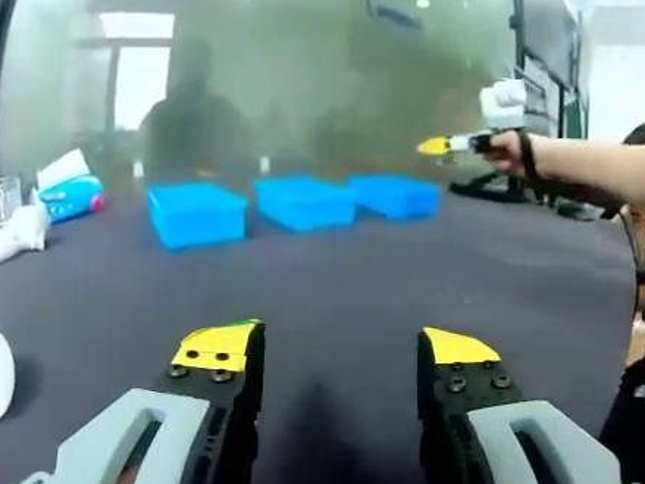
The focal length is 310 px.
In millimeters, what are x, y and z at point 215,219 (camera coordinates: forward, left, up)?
(370, 133, 25)

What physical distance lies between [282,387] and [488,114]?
44.7cm

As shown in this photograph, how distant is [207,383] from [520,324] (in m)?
0.257

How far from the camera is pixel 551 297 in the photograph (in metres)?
0.262

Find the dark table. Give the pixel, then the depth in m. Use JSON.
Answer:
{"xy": [351, 281], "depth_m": 0.319}

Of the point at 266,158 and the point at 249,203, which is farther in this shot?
the point at 266,158

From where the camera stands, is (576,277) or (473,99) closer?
(576,277)

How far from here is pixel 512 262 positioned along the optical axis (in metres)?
0.358

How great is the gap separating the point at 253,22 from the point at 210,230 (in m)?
0.501

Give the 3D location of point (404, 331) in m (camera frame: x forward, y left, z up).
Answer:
(0.235, -0.064, -0.072)

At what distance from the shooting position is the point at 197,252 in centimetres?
36.6

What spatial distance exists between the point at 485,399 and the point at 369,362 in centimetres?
14.1

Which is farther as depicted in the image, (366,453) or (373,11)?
(373,11)

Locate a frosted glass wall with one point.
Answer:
[278, 18]

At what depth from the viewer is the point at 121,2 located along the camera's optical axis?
1.270 feet

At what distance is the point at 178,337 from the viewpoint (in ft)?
0.684

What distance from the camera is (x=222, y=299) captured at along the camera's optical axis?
0.883ft

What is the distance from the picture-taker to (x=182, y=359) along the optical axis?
0.278 feet

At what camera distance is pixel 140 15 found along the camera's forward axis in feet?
1.392
